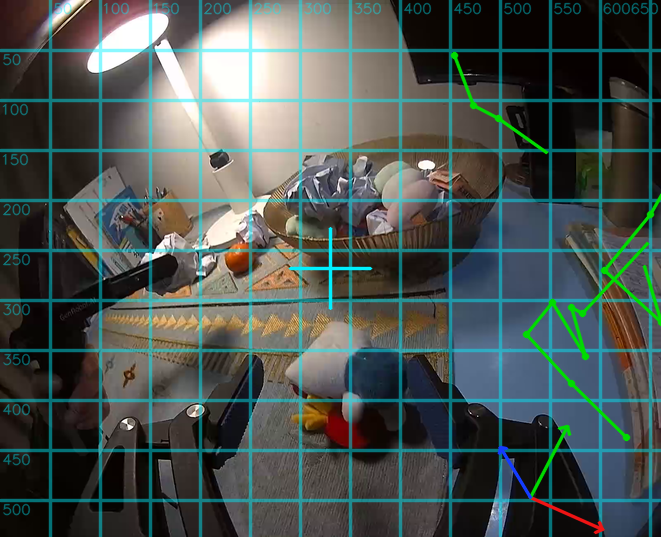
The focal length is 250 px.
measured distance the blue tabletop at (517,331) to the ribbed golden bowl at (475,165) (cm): 19.9
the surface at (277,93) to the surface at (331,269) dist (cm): 34.3
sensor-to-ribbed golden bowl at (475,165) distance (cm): 23.8
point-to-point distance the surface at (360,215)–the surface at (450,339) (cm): 15.4
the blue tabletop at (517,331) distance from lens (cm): 15.5
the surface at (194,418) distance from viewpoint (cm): 6.6
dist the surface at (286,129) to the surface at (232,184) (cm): 14.3
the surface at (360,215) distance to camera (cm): 25.6
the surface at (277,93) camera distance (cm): 33.6
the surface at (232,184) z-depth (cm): 41.3
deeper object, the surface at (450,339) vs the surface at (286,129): surface at (286,129)
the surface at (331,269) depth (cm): 27.3
